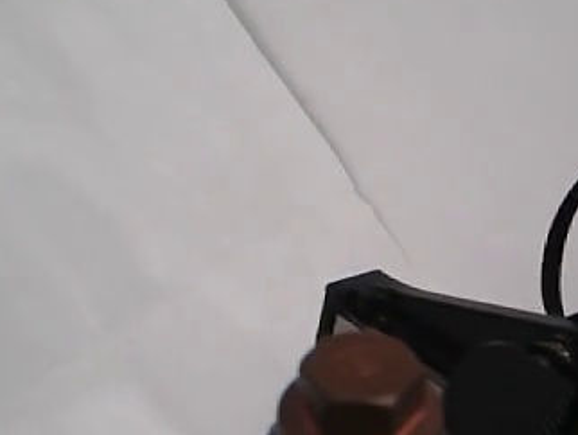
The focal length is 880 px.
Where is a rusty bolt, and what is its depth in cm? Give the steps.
Pixel: (358, 412)
Edge pixels: (280, 401), (438, 401)
Span in the image = 438 - 280 = 158 px
Physical span ≈ 1.9 cm
Depth = focal length × physical span / span in the image = 880 × 1.9 / 158 = 10.6 cm
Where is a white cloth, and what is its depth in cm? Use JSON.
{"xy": [63, 220], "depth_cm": 48.9}
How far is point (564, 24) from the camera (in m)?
0.669
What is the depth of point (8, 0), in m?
0.549
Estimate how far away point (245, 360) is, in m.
0.539
